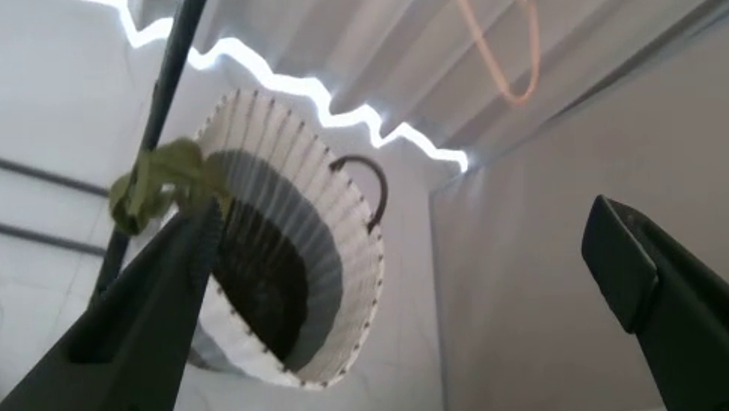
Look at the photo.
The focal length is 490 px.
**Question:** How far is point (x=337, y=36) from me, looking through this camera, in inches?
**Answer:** 55.1 inches

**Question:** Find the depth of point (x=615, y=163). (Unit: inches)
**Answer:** 47.3 inches

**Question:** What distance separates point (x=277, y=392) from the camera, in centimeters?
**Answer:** 111.4 centimeters

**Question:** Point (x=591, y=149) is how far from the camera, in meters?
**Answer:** 1.272 meters

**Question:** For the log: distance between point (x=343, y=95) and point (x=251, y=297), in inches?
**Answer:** 27.6 inches

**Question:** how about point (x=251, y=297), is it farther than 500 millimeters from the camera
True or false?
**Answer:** true

